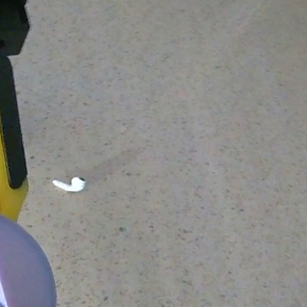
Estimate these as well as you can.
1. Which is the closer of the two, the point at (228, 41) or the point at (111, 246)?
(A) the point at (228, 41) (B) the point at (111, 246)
(B)
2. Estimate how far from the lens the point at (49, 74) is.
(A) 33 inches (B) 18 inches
(B)
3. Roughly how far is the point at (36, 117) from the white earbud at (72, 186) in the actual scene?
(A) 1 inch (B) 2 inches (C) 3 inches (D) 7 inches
(C)
